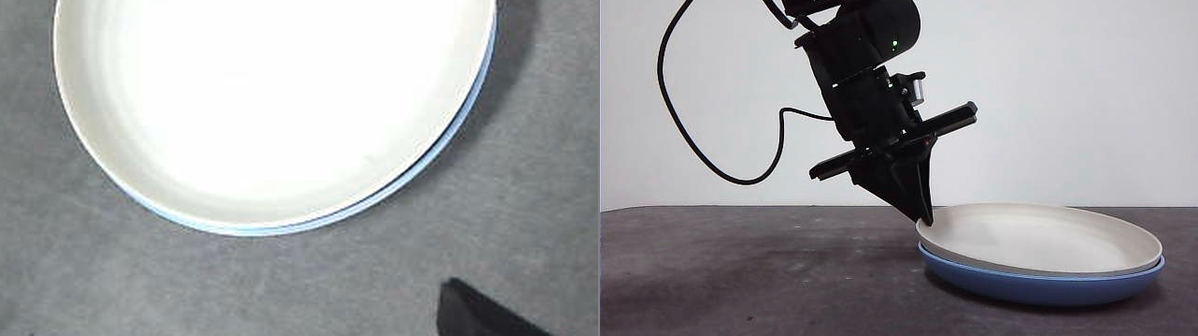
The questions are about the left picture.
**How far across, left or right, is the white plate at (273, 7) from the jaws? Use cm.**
right by 3.1 cm

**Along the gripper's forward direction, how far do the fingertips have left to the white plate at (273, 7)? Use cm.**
~26.6 cm

